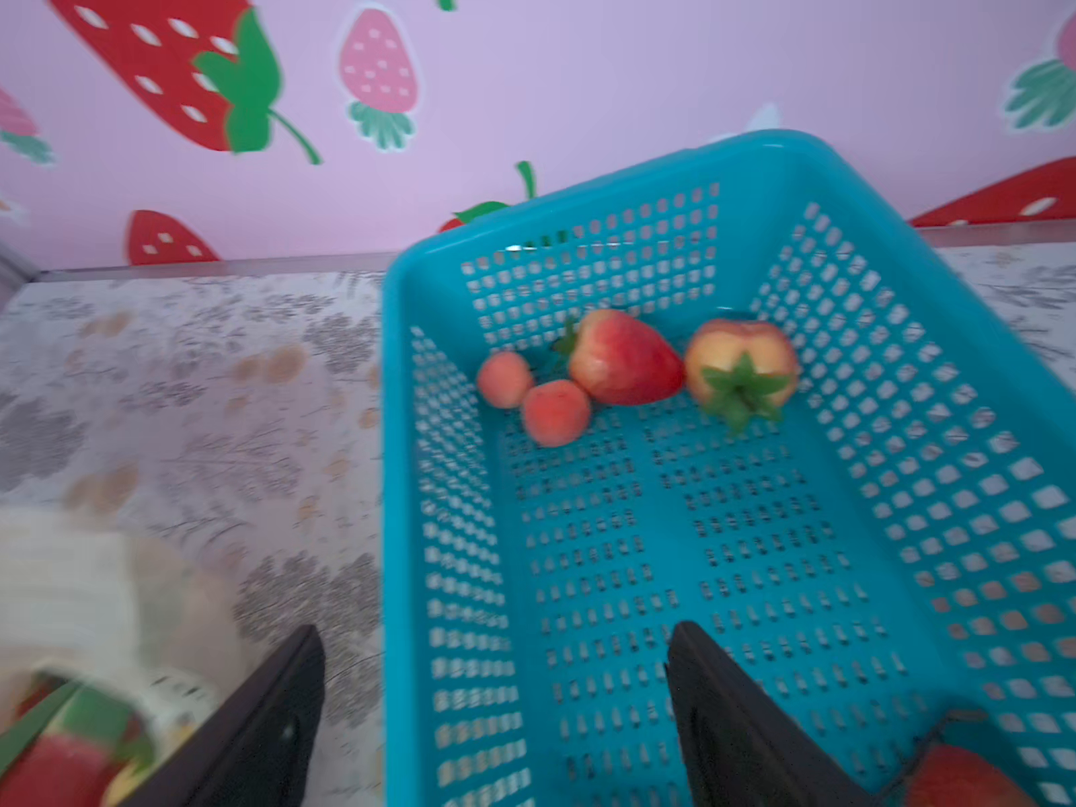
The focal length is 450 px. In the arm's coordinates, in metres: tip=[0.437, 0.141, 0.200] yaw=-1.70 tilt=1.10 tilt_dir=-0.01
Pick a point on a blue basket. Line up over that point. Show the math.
Blue basket: pixel (901, 547)
Going straight down, the gripper lands at: (572, 701)
Error right in the picture ~ 0.170 m
Error up in the picture ~ 0.056 m
Picture right, in the arm's axes = (cos(yaw), sin(yaw)) = (cos(-1.70), sin(-1.70)) = (-0.129, -0.992)
Picture up, in the arm's axes = (-sin(yaw), cos(yaw)) = (0.992, -0.129)
Move = error right * picture right + error up * picture up = 0.170 * (-0.129, -0.992) + 0.056 * (0.992, -0.129) = (0.034, -0.176) m
Goal = tip + move = (0.437, 0.141) + (0.034, -0.176) = (0.471, -0.035) m
Distance to move = sqrt(0.034**2 + (-0.176)**2) = 0.179 m
Lined up to begin with (within 0.02 m)? 0.179 >= 0.02, so no
